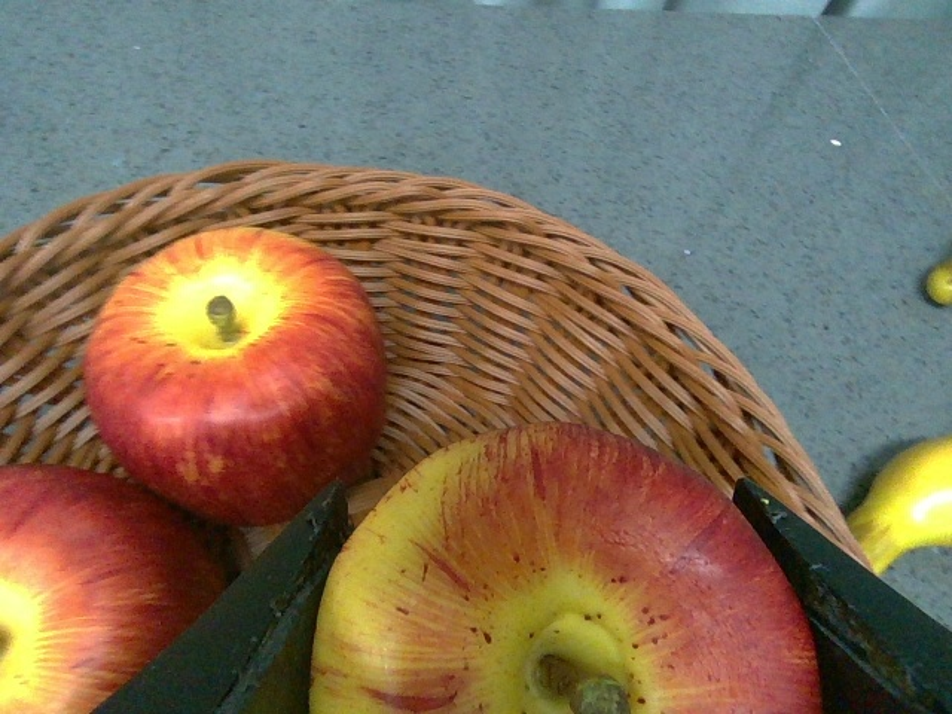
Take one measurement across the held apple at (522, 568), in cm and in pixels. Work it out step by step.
Real size: about 5.8 cm
Endpoints: (332, 568), (780, 568)
Apparent size = 780 - 332 = 448 px
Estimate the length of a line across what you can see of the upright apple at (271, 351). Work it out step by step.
Real size: about 6.4 cm
Endpoints: (117, 459), (362, 289)
Apparent size = sqrt((362 - 117)^2 + (459 - 289)^2) = 298 px
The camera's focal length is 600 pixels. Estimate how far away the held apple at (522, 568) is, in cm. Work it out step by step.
Distance = focal length * real size / apparent size = 600 * 5.8 / 448 = 7.8 cm
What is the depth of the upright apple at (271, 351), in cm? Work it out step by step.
Distance = focal length * real size / apparent size = 600 * 6.4 / 298 = 12.9 cm
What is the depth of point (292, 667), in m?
0.072
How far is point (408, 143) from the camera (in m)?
0.289
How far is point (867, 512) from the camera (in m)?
0.196
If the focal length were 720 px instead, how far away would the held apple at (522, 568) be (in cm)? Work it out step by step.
Distance = focal length * real size / apparent size = 720 * 5.8 / 448 = 9.3 cm
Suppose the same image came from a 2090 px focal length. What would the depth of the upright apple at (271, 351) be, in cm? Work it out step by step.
Distance = focal length * real size / apparent size = 2090 * 6.4 / 298 = 44.9 cm
